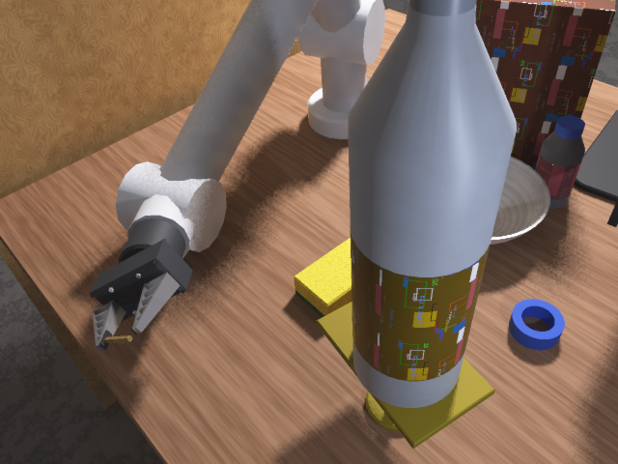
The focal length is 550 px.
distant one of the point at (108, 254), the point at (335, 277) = point at (108, 254)
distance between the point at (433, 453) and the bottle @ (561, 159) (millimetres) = 372
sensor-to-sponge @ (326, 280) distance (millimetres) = 598
